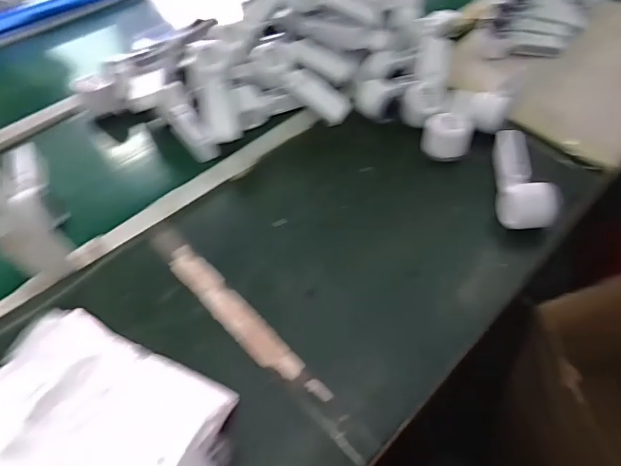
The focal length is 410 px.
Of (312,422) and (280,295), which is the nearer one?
(312,422)

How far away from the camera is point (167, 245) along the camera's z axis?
56.1 cm

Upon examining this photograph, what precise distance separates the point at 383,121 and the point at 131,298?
1.446ft

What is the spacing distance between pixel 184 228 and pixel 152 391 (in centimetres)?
22.4

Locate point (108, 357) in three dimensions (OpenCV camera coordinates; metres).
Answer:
(-0.201, 0.125, 0.440)

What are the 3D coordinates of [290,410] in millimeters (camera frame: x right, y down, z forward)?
(-19, 182, 430)

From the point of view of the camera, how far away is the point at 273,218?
1.881 feet

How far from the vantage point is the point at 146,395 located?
41.6cm

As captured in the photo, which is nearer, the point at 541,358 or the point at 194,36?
the point at 541,358

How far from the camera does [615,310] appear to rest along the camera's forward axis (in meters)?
0.758

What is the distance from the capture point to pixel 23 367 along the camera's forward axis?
42.6 cm

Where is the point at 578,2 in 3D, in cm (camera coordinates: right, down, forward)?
(56.1, -48.0, 79.7)

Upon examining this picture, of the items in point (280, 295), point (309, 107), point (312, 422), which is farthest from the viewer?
point (309, 107)

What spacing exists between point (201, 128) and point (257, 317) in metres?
0.316

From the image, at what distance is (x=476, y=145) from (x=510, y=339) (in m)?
0.339

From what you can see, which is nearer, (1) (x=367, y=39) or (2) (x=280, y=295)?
(2) (x=280, y=295)

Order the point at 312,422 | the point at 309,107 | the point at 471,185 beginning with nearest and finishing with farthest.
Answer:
the point at 312,422
the point at 471,185
the point at 309,107

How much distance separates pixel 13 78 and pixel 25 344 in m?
0.786

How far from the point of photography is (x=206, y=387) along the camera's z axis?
1.402 ft

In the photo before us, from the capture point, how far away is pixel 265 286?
53.0cm

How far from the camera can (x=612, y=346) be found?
31.57 inches

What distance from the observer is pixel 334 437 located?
0.414 m

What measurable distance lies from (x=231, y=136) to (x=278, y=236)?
187 millimetres
